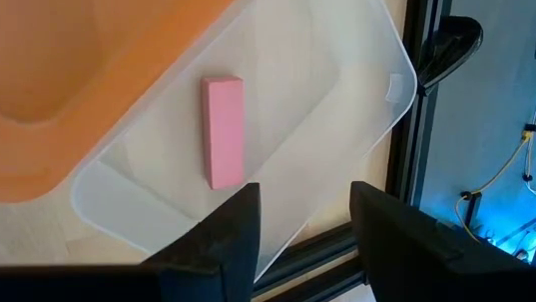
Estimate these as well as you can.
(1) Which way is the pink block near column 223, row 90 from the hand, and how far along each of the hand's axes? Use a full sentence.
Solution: The gripper-frame move from the fingertips to the pink block is 4.2 centimeters to the left, 1.6 centimeters up and 11.0 centimeters forward.
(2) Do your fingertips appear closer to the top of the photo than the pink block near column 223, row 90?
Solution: No.
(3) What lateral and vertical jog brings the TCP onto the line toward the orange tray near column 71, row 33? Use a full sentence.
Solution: Aiming the tool tip at the orange tray without moving forward requires 11.7 centimeters to the left and 5.2 centimeters up.
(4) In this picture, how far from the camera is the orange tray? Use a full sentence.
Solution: Judging by eye, the orange tray is 17.0 centimeters from the camera.
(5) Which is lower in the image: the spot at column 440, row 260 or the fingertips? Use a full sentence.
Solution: The spot at column 440, row 260 is lower in the image.
